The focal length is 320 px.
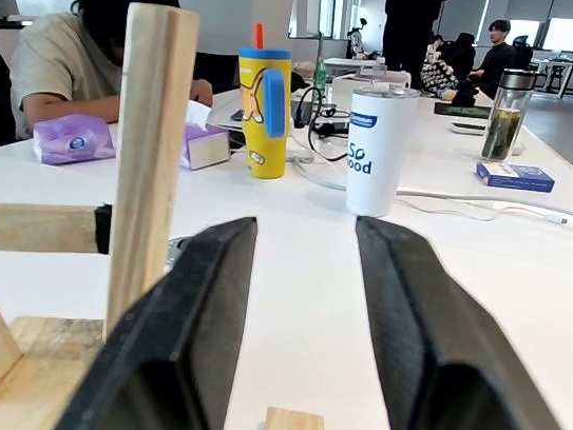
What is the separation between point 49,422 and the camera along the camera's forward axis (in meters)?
0.18

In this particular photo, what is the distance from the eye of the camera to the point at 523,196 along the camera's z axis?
0.52 meters

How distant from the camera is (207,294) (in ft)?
0.20

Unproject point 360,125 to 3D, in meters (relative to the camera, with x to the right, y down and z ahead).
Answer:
(0.094, -0.113, 0.403)

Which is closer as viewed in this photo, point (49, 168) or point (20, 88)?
point (49, 168)

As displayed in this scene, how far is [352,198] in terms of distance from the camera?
45.9 centimetres

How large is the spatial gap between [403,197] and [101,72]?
3.126ft

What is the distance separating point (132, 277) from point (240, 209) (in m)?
0.30

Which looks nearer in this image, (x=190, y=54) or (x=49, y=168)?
(x=190, y=54)

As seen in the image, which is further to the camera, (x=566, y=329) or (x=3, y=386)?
(x=566, y=329)

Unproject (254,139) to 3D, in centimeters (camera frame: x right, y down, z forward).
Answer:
(-5.3, -12.7, 54.1)

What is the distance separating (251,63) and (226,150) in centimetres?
19.9

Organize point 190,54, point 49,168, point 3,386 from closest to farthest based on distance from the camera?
point 190,54, point 3,386, point 49,168

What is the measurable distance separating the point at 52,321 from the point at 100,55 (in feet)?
3.11

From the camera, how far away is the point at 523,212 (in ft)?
1.54

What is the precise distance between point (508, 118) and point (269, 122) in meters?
0.49

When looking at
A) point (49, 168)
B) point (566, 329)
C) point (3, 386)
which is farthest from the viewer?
point (49, 168)

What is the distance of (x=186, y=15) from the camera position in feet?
0.43

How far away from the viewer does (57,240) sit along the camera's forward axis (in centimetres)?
16.9

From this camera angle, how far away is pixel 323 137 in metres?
0.81

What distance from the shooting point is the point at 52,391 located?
0.20 meters

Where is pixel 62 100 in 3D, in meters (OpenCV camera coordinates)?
(-0.565, -0.290, 0.830)

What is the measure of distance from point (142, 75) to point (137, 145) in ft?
0.10
